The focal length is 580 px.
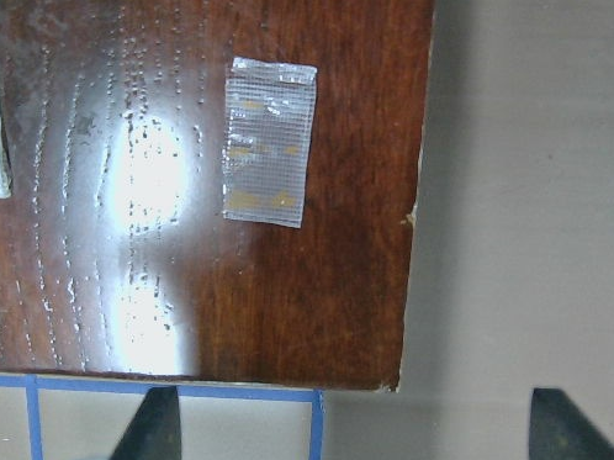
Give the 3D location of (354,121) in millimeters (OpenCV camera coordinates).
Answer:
(17, -40, 211)

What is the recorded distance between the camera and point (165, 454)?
12.2cm

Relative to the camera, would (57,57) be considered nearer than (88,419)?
Yes

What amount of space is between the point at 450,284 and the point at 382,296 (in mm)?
234

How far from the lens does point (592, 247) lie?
43.7 cm

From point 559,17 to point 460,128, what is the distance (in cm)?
9.8

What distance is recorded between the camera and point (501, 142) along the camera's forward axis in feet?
1.368

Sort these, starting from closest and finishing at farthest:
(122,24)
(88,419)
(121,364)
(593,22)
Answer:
(122,24)
(121,364)
(593,22)
(88,419)

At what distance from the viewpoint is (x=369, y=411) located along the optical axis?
0.479 metres

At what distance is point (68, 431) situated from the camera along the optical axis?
48.9 centimetres

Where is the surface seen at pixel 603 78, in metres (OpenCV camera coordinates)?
(0.208, -0.107, 0.403)

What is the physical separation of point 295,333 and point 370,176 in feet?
0.229

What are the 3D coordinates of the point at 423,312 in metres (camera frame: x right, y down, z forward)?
(0.091, 0.065, 0.454)

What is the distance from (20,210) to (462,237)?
1.030 ft

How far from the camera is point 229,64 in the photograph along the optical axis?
207mm

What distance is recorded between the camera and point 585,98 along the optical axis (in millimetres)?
407

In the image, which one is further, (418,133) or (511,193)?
(511,193)

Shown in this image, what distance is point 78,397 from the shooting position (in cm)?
48.0

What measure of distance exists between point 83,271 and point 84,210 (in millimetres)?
25

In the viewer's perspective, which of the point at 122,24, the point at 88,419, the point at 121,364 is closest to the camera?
the point at 122,24

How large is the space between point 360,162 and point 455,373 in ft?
1.003

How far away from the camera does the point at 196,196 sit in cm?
21.9

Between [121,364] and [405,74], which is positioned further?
[121,364]
